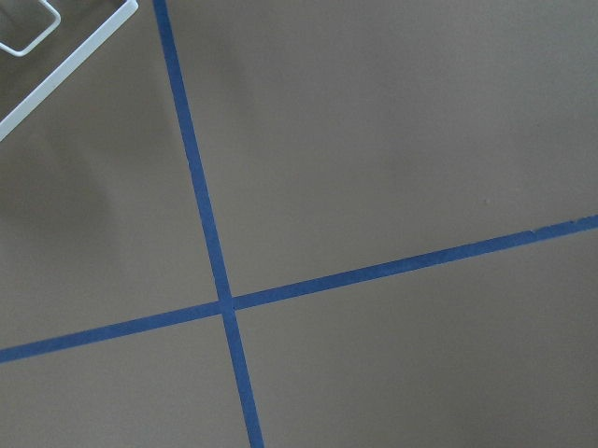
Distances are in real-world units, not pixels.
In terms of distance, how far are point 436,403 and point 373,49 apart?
0.269 m

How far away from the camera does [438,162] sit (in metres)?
0.327

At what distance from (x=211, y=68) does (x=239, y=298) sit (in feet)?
0.574

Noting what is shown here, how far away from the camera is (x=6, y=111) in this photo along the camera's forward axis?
328 mm

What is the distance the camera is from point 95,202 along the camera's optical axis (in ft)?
1.071

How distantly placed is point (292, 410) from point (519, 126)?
0.272 meters

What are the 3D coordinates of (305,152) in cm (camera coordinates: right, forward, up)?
(0.4, 32.7, 5.6)

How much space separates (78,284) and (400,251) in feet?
0.794

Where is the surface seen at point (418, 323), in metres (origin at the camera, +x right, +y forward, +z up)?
(0.088, 0.323, -0.072)

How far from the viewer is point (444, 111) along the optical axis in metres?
0.328

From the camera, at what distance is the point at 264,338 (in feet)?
1.058

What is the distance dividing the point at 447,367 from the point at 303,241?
0.464 feet

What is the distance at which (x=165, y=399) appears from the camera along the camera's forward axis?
321mm

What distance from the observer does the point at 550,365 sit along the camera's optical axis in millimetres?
321

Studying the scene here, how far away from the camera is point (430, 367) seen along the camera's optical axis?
1.055 ft

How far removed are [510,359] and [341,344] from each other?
0.413ft

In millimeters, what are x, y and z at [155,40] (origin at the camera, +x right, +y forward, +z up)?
(-110, 331, 142)

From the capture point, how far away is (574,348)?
0.322 m
